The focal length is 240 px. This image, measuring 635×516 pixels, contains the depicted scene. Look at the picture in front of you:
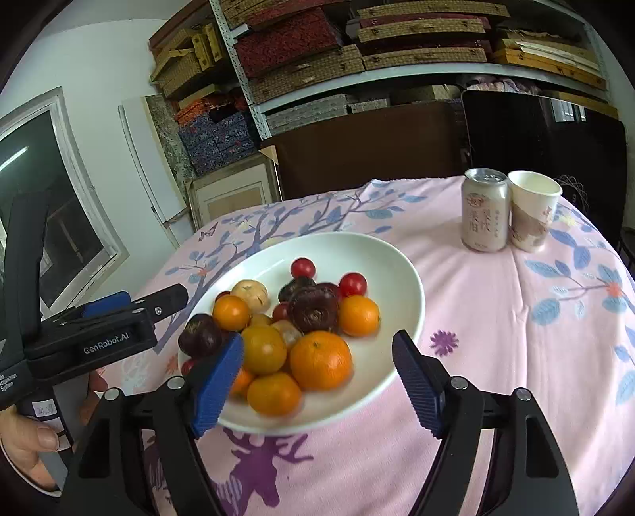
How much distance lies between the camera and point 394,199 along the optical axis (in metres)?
0.407

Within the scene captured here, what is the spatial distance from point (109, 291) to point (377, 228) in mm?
1325

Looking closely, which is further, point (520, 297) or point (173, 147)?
point (173, 147)

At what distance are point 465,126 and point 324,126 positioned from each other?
0.602 meters

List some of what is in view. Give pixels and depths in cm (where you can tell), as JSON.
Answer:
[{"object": "drink can", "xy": [485, 210], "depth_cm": 21.7}, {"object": "paper cup", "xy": [532, 210]}]

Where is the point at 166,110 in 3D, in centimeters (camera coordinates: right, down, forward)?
(-96.5, -101.2, 107.6)

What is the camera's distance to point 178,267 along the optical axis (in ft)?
1.537

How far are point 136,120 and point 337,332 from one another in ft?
5.136

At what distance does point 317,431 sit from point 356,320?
0.315ft

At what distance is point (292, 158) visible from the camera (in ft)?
3.453

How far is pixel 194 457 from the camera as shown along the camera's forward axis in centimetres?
4.4

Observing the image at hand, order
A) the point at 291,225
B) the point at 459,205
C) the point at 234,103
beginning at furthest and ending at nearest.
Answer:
the point at 234,103 > the point at 291,225 > the point at 459,205

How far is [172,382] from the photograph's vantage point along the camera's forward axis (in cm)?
7.1

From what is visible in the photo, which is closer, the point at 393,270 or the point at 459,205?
the point at 393,270

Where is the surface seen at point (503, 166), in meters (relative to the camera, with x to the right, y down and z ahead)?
(0.701, -0.397, 0.672)

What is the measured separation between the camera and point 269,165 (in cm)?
106.4

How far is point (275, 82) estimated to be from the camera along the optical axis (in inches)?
33.23

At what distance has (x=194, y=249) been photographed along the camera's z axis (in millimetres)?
523
